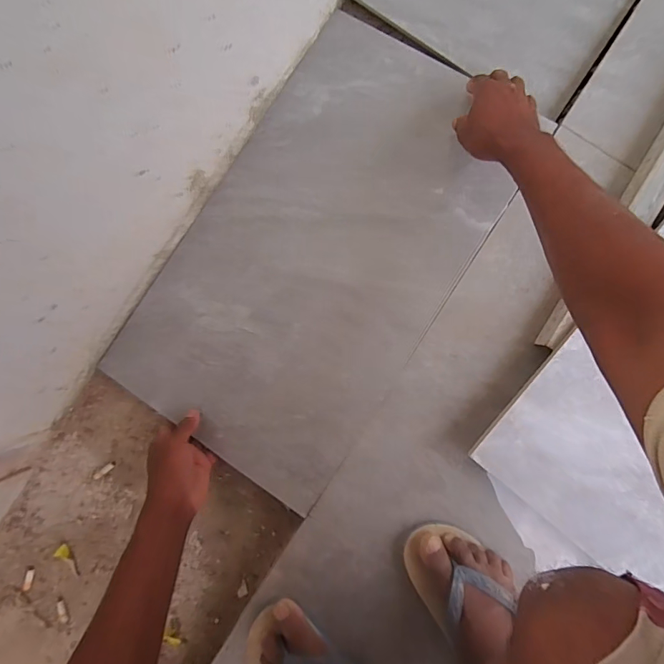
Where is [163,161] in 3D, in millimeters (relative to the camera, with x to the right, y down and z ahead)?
(-176, -180, 442)

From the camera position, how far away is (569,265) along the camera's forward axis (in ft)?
1.091

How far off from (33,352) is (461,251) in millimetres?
498

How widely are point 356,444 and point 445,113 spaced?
45.1 centimetres

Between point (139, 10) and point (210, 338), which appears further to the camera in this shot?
point (210, 338)

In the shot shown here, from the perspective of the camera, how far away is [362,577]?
541 millimetres

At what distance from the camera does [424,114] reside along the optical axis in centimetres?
54.8

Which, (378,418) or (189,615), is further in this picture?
(189,615)

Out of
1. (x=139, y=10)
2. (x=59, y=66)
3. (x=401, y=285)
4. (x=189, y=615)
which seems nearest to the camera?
(x=59, y=66)

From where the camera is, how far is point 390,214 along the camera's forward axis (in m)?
0.533

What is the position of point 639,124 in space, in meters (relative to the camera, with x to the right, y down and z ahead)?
(0.400, -0.270, 0.517)

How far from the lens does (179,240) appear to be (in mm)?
576

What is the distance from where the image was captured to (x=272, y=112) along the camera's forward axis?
56.5 cm

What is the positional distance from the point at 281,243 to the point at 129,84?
24.5 cm

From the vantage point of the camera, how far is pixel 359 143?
551 millimetres

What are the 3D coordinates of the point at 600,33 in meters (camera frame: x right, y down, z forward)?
(0.365, -0.404, 0.536)

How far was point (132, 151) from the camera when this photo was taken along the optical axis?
392mm

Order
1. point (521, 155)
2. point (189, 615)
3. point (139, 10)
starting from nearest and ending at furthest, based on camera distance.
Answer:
point (139, 10) → point (521, 155) → point (189, 615)

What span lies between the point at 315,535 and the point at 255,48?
1.915ft

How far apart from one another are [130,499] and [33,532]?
142 millimetres

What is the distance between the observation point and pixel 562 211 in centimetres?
33.7

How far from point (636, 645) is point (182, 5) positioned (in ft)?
1.610
